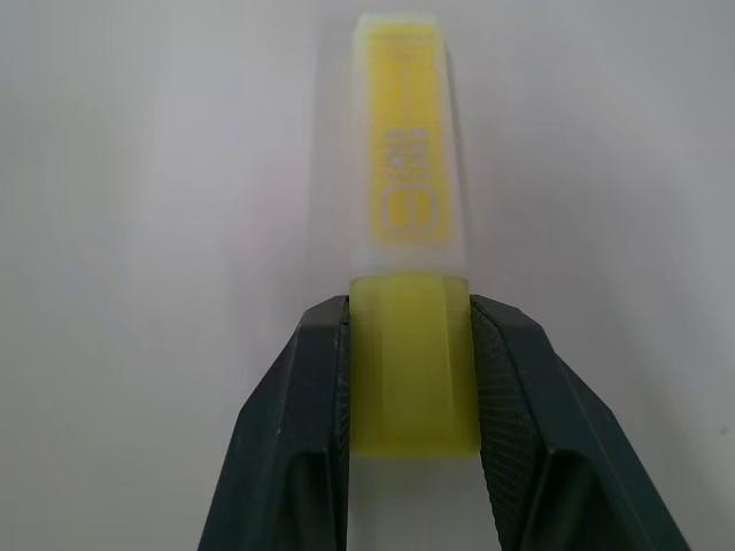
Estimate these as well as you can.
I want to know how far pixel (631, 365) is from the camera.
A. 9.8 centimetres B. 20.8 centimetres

A.

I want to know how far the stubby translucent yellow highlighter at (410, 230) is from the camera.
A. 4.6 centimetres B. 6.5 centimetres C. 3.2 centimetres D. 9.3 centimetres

D.

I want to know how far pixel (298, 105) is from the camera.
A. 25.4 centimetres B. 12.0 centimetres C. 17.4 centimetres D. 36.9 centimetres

B.

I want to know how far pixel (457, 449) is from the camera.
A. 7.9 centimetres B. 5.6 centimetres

A.

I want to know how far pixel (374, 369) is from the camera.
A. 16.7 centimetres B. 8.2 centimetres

B.

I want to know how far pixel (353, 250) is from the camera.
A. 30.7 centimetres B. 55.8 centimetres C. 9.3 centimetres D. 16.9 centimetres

C.

